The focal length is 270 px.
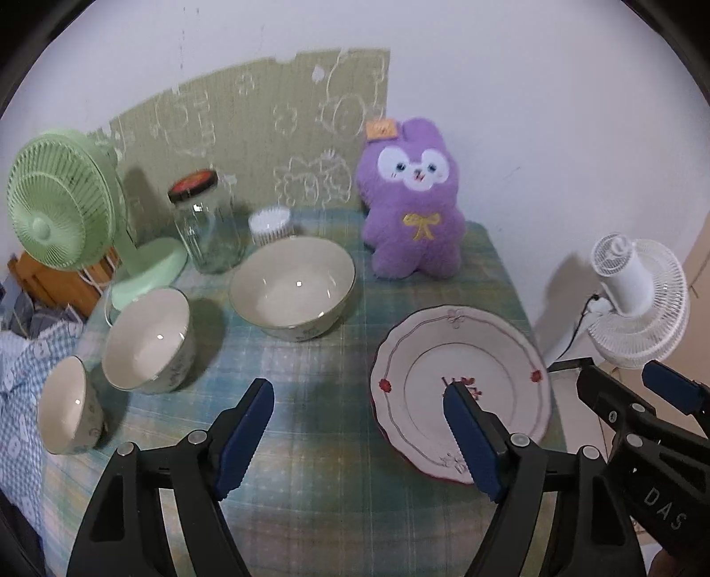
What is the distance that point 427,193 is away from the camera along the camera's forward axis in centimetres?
29.2

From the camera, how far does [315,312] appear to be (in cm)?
29.0

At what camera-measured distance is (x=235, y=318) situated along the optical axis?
0.31 m

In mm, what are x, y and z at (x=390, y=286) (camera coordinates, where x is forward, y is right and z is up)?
(338, 41, 29)

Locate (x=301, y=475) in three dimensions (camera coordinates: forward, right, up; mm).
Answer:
(199, -48, -142)

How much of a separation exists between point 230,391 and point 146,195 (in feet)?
1.42

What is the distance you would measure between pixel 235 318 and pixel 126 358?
0.491 feet

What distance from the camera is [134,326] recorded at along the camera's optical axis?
23.8 centimetres

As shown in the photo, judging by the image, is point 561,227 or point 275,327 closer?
point 275,327

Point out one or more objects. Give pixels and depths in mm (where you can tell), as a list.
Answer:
- big bowl (292, 286): 299 mm
- small bowl (66, 406)
- counter (337, 484): 195 mm
- mid bowl (147, 339): 251 mm

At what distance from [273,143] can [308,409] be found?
36.8 cm

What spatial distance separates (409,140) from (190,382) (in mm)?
395

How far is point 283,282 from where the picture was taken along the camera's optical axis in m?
0.30

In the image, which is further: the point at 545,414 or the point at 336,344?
the point at 336,344

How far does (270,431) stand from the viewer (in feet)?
0.74

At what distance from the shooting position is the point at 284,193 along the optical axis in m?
0.41

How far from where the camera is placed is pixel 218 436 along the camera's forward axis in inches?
2.78

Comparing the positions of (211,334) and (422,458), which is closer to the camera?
(422,458)
